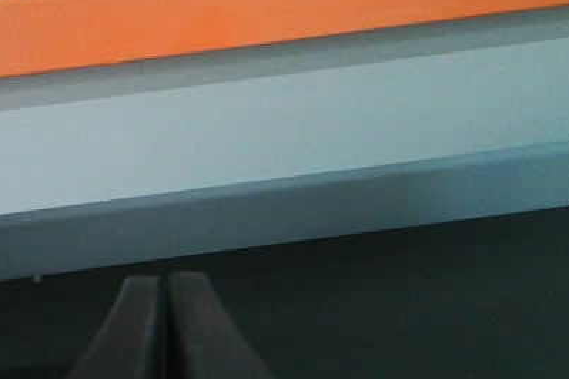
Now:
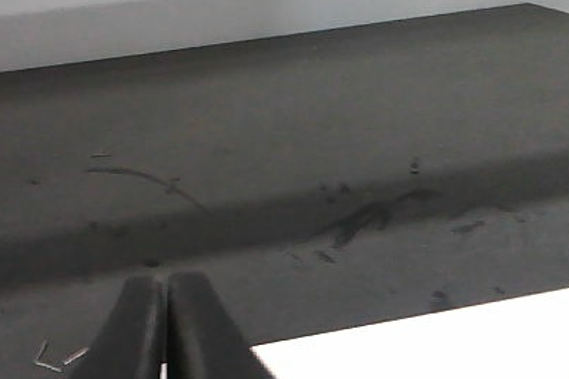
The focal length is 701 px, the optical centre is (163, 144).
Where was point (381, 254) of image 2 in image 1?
out of view
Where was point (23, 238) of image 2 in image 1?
out of view
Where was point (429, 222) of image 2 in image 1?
out of view
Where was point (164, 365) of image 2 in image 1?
on the gripper
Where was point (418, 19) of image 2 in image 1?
out of view
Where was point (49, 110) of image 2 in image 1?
hidden
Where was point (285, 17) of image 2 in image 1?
[427, 207]
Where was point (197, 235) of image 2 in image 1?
out of view
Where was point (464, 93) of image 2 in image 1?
out of view
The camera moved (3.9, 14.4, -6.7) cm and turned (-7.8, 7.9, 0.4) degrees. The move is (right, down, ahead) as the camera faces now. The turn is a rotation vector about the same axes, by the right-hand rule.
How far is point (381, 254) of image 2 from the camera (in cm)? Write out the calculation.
Same point in image 1: out of view, so can't triangulate
Estimated depth ≈ 49.4 cm
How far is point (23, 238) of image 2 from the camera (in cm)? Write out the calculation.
Same point in image 1: out of view, so can't triangulate
Estimated depth ≈ 55.5 cm
